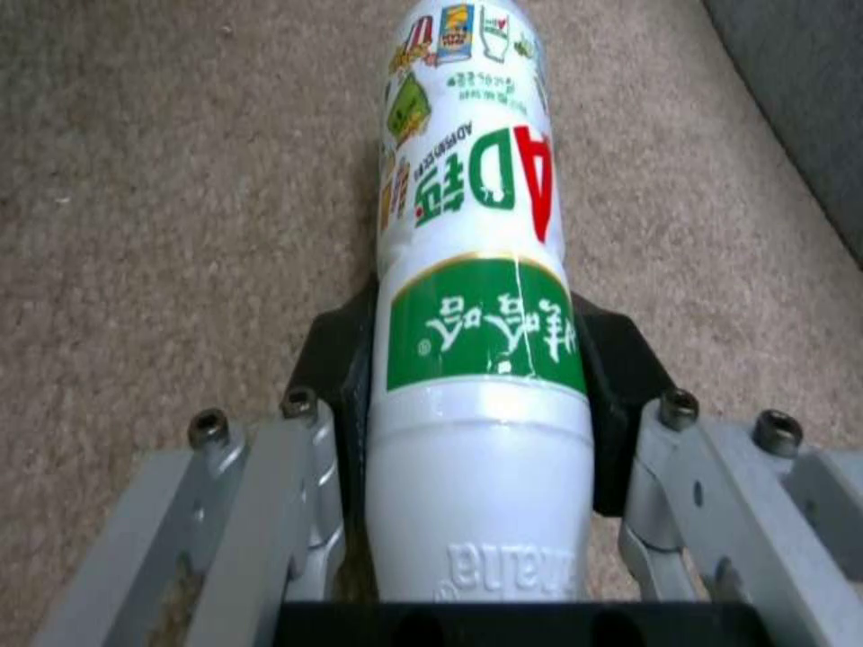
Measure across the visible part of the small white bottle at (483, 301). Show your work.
True span ≈ 4.4 cm
Edges: (378, 301), (571, 301)
Span in pixels = 571 − 378 = 193 px
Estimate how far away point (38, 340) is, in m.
0.103
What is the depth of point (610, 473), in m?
0.088
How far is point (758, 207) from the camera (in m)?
0.261
